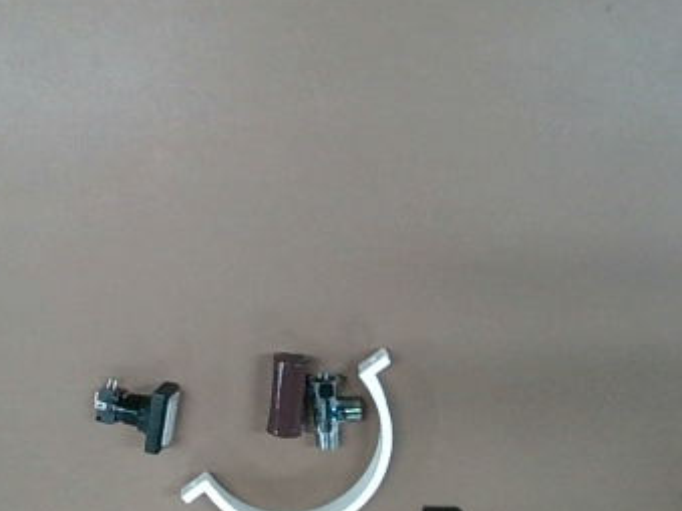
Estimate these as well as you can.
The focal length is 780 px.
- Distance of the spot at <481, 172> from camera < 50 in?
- Yep.
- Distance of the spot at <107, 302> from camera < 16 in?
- Nope.
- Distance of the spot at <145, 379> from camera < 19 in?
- Nope.
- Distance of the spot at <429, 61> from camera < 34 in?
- Yep.
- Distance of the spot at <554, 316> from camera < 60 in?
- Yep.
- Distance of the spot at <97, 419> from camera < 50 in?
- Yep.
